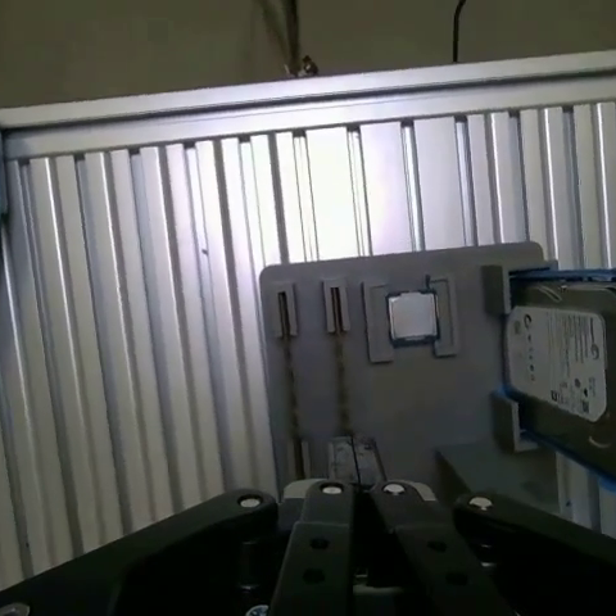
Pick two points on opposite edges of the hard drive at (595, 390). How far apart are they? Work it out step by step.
Physical size ~ 10.1 cm
Endpoints: (594, 279), (596, 471)
Size in pixels = sqrt((596 - 594)**2 + (471 - 279)**2) = 192 px
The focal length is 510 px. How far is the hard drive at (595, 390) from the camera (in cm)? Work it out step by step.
Distance = focal length * physical size / size in pixels = 510 * 10.1 / 192 = 26.8 cm
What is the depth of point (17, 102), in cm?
113.0
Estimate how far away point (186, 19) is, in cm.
112.3
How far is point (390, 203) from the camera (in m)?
0.37
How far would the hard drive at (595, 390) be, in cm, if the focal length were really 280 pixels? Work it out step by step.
Distance = focal length * physical size / size in pixels = 280 * 10.1 / 192 = 14.7 cm
